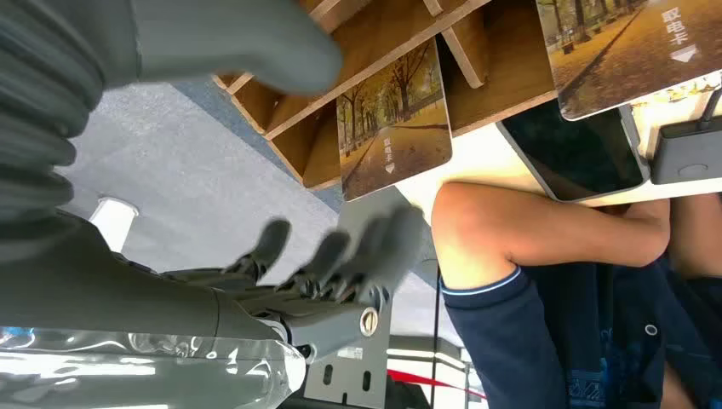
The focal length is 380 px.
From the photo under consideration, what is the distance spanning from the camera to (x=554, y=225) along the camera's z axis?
0.363 m

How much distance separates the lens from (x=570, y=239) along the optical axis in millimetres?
362

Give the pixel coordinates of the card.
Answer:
(393, 118)
